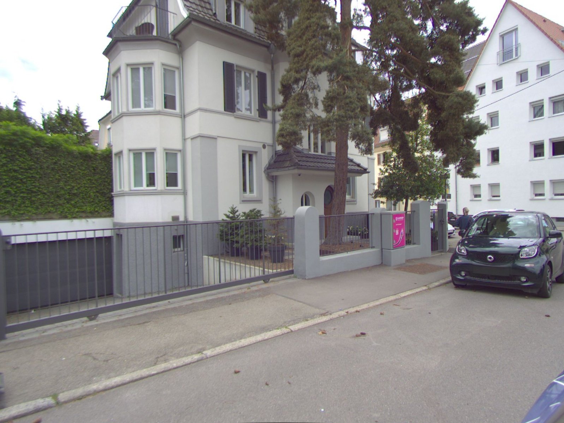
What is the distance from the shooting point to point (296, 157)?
1334 centimetres

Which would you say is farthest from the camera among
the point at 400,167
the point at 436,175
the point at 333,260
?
the point at 400,167

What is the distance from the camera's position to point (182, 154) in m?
13.4

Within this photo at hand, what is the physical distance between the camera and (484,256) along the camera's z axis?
675 centimetres

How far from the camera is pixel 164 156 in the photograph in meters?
13.0

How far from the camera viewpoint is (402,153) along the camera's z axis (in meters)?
13.0

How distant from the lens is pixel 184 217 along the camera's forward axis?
1339 centimetres

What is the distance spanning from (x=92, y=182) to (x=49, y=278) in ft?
12.8

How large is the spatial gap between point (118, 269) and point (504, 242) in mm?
13024

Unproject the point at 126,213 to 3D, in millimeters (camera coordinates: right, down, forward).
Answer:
(-5743, 50, 12950)

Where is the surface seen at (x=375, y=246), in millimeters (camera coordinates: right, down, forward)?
(2582, 918, 9595)

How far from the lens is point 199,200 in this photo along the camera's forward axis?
12652 mm

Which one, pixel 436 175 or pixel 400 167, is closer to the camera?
pixel 436 175

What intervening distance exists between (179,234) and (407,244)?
8351 mm

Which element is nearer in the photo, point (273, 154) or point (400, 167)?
point (273, 154)

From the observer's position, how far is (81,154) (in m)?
14.2

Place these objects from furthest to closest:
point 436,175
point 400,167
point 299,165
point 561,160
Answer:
point 561,160 → point 400,167 → point 436,175 → point 299,165

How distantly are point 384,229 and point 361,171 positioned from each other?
22.3 feet

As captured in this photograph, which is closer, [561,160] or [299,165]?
[299,165]

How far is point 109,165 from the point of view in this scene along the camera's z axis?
14.9 metres

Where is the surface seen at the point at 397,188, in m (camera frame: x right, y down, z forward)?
(5.03, -0.95, 15.25)

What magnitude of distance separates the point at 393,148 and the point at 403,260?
339 inches

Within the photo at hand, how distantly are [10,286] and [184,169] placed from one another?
734 cm
